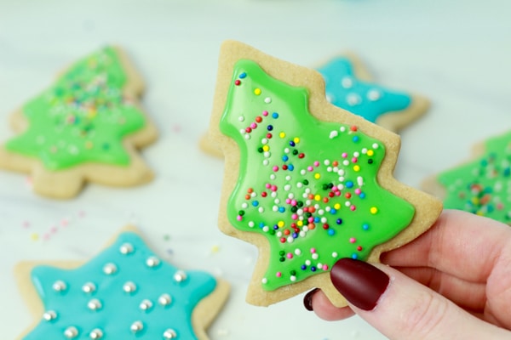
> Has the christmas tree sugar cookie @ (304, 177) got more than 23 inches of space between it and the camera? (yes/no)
no
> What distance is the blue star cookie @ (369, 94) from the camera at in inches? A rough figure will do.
15
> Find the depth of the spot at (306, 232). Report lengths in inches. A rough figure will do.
10
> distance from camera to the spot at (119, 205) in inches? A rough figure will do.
14
